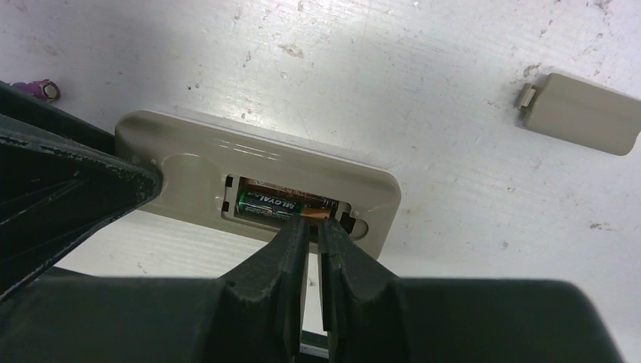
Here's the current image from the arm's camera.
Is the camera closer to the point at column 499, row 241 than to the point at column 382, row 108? No.
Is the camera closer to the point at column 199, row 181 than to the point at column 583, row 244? Yes.
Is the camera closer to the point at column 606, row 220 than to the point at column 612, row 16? No.
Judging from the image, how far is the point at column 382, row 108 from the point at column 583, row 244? Around 0.131 m.
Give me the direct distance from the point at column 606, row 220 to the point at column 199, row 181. Around 0.201 m.
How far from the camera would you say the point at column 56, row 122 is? Around 0.127 m.
